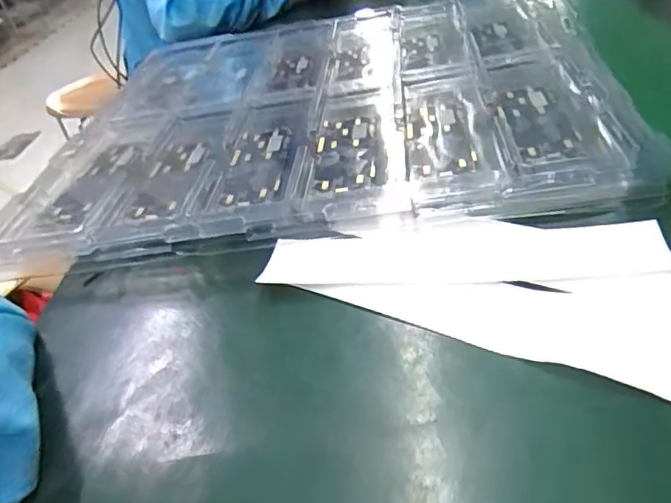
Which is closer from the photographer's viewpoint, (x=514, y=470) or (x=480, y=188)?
(x=514, y=470)

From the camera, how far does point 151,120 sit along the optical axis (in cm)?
51.9

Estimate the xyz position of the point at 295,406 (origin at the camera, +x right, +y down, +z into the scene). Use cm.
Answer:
(-1.8, 6.9, 25.4)

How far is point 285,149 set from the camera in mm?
431

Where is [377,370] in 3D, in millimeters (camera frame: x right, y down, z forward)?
(19, 54, 256)

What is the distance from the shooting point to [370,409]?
0.24 metres

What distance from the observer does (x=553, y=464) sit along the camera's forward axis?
20.4 centimetres

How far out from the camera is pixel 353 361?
26.7 centimetres

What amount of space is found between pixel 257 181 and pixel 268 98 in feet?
0.43

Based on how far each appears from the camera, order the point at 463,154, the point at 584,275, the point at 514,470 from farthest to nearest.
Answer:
the point at 463,154 → the point at 584,275 → the point at 514,470

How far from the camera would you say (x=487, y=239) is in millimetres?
328

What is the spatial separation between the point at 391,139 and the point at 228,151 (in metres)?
0.13

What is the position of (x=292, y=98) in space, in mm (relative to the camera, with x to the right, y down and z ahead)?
(-37, -135, 496)

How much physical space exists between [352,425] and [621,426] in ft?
0.35

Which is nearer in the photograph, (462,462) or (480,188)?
(462,462)

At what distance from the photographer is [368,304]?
302mm

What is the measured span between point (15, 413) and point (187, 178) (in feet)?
0.75

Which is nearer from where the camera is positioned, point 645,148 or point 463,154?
point 645,148

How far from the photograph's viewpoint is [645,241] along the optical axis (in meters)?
0.28

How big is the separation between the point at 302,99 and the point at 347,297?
24.6 centimetres

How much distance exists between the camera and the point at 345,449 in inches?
8.92

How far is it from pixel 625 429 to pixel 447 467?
70 millimetres

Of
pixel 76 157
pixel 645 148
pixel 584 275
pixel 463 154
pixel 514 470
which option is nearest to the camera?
pixel 514 470
